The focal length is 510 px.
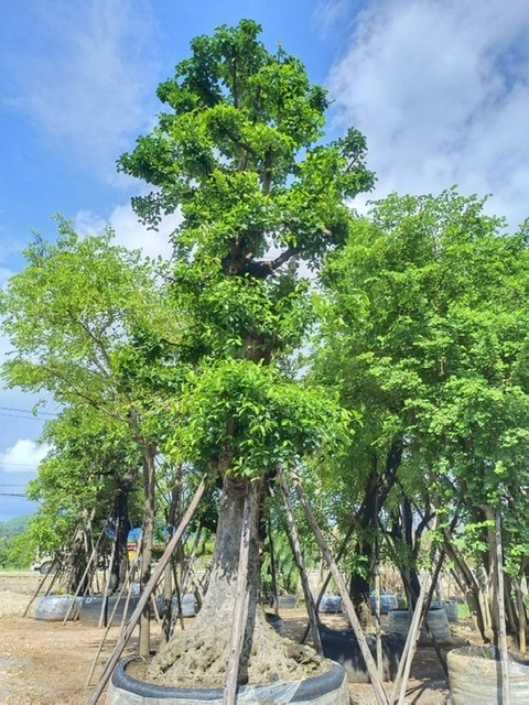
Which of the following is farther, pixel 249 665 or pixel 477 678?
pixel 477 678

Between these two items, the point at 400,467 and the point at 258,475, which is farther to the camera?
the point at 400,467

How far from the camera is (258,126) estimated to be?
5699mm

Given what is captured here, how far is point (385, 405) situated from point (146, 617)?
469cm

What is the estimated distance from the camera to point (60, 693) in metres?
6.39

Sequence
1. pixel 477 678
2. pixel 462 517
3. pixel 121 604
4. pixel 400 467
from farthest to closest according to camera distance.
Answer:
pixel 121 604
pixel 400 467
pixel 462 517
pixel 477 678

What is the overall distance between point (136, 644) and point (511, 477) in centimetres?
786

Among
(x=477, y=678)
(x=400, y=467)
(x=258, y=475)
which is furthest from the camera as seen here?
(x=400, y=467)

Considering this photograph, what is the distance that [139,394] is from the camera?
313 inches

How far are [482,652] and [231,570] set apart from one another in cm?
341

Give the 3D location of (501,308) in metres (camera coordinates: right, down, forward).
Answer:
(3.09, -0.57, 6.68)

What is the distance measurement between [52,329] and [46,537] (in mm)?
8451

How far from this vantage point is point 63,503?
46.6ft

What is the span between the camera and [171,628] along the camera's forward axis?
894 cm

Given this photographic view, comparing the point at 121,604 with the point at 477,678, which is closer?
the point at 477,678

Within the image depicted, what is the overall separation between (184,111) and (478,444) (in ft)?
18.3

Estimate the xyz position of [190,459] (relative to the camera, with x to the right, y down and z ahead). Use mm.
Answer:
(-803, 1160, 5547)

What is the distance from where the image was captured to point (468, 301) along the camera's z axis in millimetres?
7066

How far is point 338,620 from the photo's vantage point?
14.8 meters

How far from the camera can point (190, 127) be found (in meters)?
5.80

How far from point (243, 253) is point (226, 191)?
830 millimetres

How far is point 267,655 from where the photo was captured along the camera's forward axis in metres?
5.04

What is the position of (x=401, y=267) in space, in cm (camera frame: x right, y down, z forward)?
(196, -122, 735)
